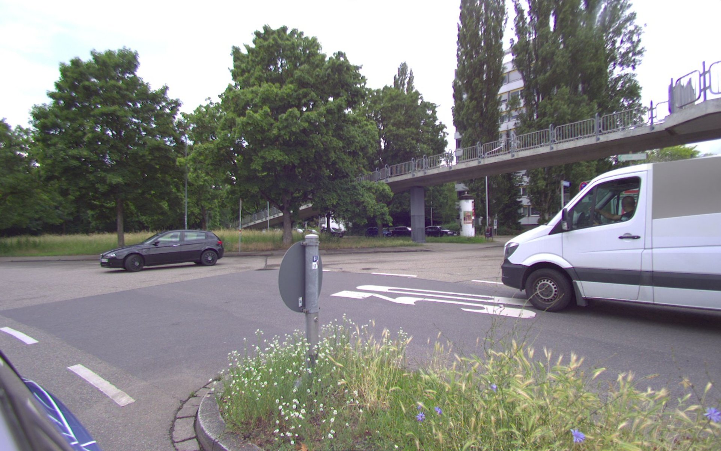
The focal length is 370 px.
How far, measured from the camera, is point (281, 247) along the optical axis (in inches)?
959

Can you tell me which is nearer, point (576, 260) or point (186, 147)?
point (576, 260)

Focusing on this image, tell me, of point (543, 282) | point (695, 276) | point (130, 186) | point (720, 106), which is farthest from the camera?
point (130, 186)

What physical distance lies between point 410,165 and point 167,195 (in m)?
20.6

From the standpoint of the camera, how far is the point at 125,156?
21.9 metres

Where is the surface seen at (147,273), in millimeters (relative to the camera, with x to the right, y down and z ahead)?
(-7256, 1649, 13083)

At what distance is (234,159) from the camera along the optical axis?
77.8 feet

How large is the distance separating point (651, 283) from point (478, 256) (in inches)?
493

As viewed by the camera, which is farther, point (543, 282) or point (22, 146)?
point (22, 146)

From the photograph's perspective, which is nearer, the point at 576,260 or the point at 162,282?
the point at 576,260

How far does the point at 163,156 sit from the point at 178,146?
3.90 m

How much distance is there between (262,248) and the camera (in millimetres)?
24466

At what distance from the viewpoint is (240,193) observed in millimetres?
25645

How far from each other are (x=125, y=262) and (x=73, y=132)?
12.4m

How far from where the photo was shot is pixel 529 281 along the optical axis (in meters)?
6.41

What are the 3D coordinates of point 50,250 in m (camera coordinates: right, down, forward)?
(-22.60, 1.88, 27.81)

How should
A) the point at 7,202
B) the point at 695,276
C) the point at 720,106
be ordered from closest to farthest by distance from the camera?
1. the point at 695,276
2. the point at 720,106
3. the point at 7,202

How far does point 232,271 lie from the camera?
502 inches

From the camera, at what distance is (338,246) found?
25.2 metres

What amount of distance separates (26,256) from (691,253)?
32384 millimetres

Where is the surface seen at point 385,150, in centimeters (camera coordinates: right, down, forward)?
(307, -727, 3824)

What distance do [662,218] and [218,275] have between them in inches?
432

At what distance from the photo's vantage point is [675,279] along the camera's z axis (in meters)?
5.04
